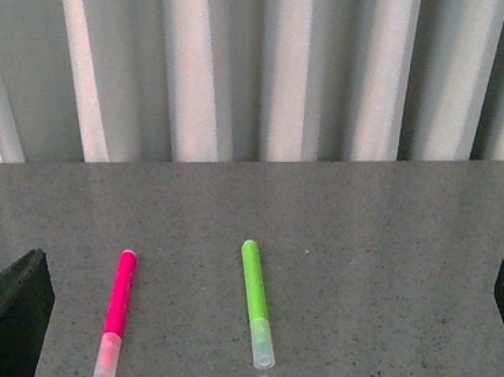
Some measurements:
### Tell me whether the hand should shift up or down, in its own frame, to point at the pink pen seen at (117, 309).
Down.

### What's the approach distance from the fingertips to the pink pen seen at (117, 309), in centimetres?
Approx. 24.0 centimetres.

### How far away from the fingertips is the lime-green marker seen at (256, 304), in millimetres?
Approx. 361 millimetres.

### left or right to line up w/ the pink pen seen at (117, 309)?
Left.

